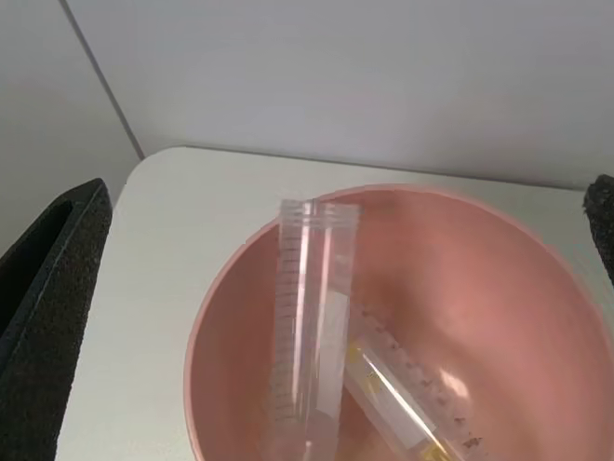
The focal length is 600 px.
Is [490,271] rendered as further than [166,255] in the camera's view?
No

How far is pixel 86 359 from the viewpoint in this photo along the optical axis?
0.31 m

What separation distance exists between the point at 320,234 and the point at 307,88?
0.09 meters

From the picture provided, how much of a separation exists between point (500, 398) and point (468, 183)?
5.06 inches

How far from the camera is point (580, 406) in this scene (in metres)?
0.21

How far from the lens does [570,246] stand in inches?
12.28

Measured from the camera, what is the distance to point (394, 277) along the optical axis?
0.896ft

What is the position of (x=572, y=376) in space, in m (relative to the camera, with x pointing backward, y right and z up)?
(-0.219, 0.096, -0.053)

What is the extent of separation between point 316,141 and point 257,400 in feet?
0.50

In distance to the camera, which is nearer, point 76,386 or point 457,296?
point 457,296

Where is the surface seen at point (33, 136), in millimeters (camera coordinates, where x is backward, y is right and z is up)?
(-393, -182, 62)

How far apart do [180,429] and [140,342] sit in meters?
0.05

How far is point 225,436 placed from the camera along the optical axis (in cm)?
21.8

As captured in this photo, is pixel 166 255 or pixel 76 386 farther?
pixel 166 255

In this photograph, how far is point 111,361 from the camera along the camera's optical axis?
0.998 ft

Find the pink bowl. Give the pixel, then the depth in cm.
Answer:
(546, 332), 23.4 cm

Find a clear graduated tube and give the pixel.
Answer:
[309, 352]

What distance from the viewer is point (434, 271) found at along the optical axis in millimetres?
267

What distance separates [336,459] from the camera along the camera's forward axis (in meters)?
0.25
